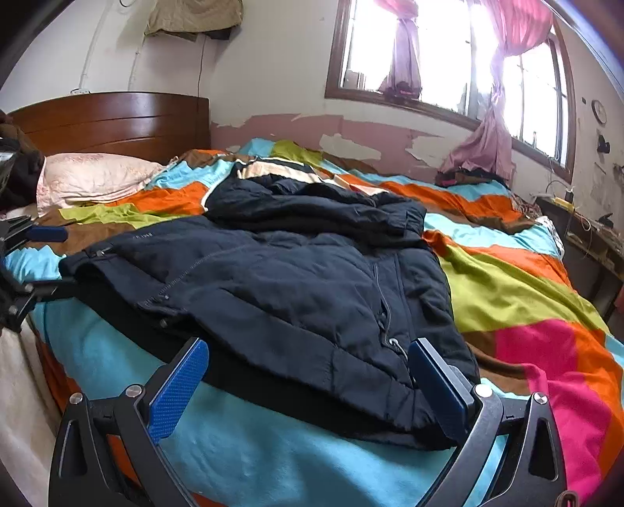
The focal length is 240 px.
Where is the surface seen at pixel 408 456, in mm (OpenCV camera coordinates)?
(63, 115, 105)

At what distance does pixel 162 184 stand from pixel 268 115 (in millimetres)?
988

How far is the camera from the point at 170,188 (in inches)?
27.50

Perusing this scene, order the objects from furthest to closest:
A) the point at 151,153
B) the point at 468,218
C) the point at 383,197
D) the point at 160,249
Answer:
the point at 151,153 > the point at 468,218 > the point at 383,197 > the point at 160,249

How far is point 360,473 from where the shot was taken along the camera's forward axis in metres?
0.098

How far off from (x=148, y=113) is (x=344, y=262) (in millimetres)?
1451

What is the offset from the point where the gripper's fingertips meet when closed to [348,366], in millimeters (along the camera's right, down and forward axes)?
(26, 25, 16)

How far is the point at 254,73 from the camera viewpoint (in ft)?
3.941

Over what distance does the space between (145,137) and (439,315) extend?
1.519 m

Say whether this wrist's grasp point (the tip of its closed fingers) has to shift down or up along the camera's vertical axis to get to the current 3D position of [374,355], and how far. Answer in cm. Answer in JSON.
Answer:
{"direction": "down", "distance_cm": 2.4}

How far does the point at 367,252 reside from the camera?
0.404 metres

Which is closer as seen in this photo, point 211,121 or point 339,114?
point 339,114

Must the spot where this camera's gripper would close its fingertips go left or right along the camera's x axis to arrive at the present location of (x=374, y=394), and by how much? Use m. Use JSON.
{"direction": "right", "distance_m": 0.042}

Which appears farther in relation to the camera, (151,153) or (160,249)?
(151,153)

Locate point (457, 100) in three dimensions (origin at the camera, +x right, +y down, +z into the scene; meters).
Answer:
(0.916, -1.046, 0.953)

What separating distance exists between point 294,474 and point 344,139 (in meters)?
1.510

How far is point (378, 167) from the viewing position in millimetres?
1286

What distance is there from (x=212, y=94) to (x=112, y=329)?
6.295 feet

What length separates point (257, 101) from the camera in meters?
1.304

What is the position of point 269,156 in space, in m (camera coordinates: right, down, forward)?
(-0.192, -0.581, 1.098)

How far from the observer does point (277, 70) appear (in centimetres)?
116.1

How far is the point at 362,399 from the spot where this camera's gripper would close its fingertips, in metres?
0.054

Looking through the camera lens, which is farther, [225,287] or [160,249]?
[160,249]

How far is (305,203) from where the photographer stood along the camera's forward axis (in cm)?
44.6

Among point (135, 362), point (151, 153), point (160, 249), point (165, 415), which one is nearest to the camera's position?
point (165, 415)

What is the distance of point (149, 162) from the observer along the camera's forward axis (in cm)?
79.2

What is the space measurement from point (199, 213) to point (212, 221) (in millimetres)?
139
